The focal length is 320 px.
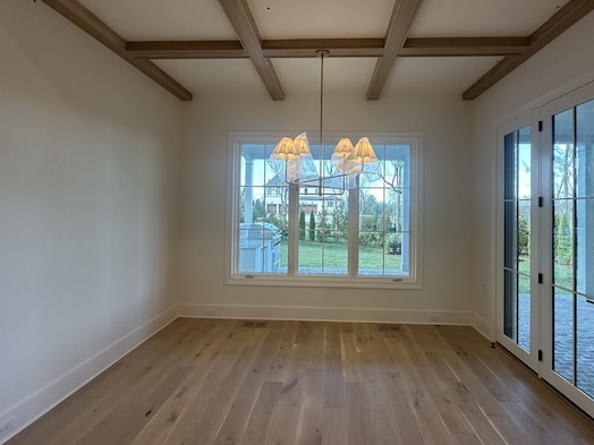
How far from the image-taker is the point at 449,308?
4.08 m

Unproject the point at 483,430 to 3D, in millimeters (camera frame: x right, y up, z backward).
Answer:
(1258, -1393, -2153)

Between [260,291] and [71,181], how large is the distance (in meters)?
2.49

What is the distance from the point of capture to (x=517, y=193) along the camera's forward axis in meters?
3.09

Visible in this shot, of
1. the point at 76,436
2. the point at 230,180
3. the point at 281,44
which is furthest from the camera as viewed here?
the point at 230,180

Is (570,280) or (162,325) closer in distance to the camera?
(570,280)

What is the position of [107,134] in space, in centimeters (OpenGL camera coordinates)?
(-174, 83, -303)

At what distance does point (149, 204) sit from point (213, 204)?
0.85 metres

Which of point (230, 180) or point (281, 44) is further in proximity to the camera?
point (230, 180)

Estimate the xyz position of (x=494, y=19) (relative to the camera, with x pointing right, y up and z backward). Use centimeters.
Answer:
(158, 162, -235)

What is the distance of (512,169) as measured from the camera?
3.17 m

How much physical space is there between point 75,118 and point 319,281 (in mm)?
3100

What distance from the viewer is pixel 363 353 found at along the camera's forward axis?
3.31 m

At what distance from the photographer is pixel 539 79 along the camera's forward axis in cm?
265

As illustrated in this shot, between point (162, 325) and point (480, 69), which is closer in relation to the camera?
point (480, 69)

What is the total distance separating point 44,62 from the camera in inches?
92.5

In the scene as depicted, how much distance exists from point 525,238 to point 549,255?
15.6 inches

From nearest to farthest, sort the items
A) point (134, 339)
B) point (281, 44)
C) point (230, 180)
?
point (281, 44), point (134, 339), point (230, 180)

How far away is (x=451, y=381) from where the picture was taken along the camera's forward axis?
9.08 feet

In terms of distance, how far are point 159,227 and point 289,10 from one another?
9.24ft

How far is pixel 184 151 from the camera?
4.41 metres

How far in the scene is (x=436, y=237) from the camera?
4076 millimetres

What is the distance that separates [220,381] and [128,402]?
0.67 m
